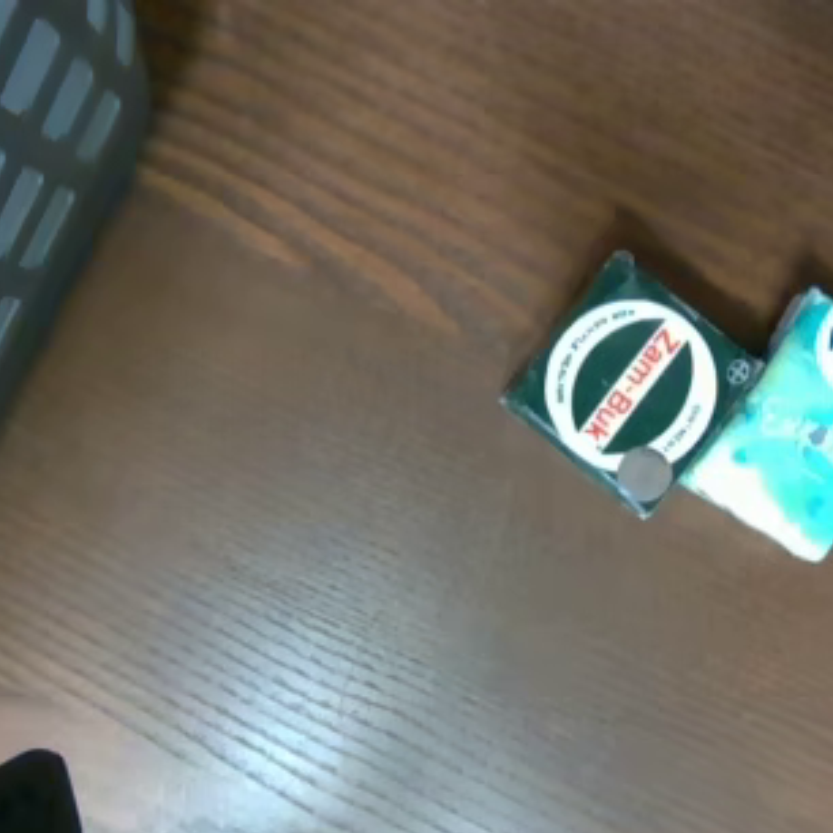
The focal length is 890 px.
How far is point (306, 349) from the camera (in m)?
0.311
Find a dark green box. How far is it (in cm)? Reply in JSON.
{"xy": [638, 377], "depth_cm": 28.5}
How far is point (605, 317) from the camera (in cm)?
28.3
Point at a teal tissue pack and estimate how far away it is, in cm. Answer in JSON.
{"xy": [790, 466], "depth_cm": 28.0}
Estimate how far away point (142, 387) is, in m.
0.312
